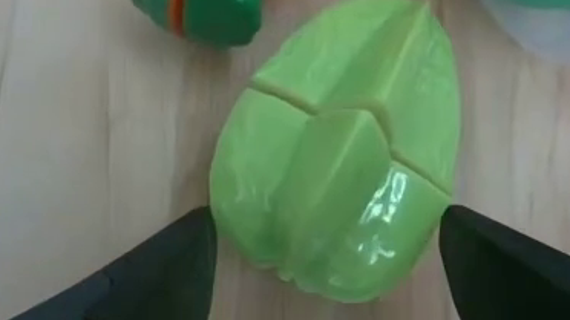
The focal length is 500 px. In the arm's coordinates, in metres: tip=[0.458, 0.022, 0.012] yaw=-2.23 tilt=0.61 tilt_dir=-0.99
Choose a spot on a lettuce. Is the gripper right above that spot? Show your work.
Lettuce: pixel (340, 152)
Where the gripper would land: (331, 224)
Offset right in the image ≈ -0.003 m
Offset up in the image ≈ 0.013 m
Image right, in the arm's axes = (cos(yaw), sin(yaw)) = (cos(-2.23), sin(-2.23)) = (-0.612, -0.790)
Image up, in the arm's axes = (-sin(yaw), cos(yaw)) = (0.790, -0.612)
Move = offset right × image right + offset up × image up = -0.003 × (-0.612, -0.790) + 0.013 × (0.790, -0.612) = (0.012, -0.006) m
Goal = tip + move = (0.458, 0.022) + (0.012, -0.006) = (0.470, 0.016) m
Distance to move = √(0.012² + (-0.006)²) = 0.013 m
Lined up (within 0.02 m)? 0.013 < 0.02, so yes
